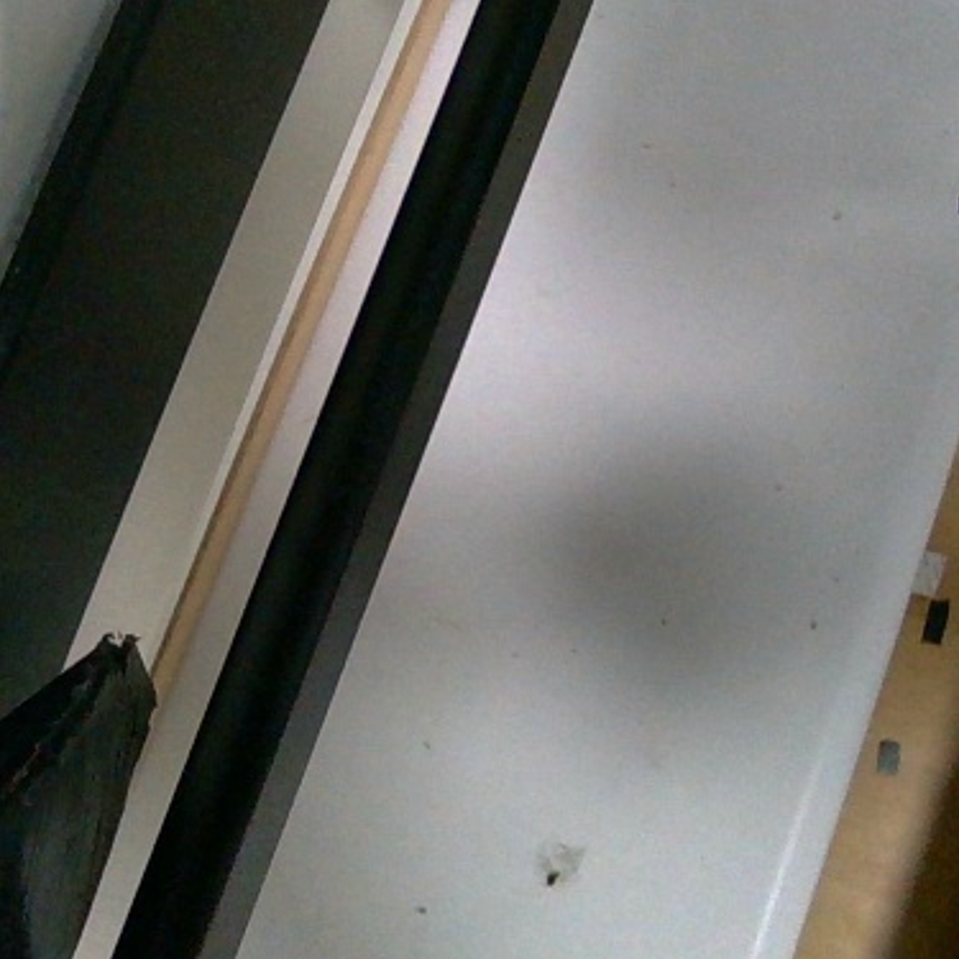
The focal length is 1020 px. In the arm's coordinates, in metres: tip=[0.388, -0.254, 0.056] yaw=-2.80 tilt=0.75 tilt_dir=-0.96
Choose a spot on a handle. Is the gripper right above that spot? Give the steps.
Handle: pixel (402, 377)
Going straight down, the gripper lands at: (623, 651)
Gap right in the image ≈ -0.010 m
Gap up in the image ≈ 0.025 m
Image right, in the arm's axes = (cos(yaw), sin(yaw)) = (cos(-2.80), sin(-2.80)) = (-0.942, -0.335)
Image up, in the arm's axes = (-sin(yaw), cos(yaw)) = (0.335, -0.942)
Move = gap right × image right + gap up × image up = -0.010 × (-0.942, -0.335) + 0.025 × (0.335, -0.942) = (0.018, -0.020) m
New position = tip + move = (0.388, -0.254) + (0.018, -0.020) = (0.406, -0.274) m
Length of the move = √(0.018² + (-0.020)²) = 0.027 m
Lined up (within 0.02 m)? 0.027 ≥ 0.02, so no
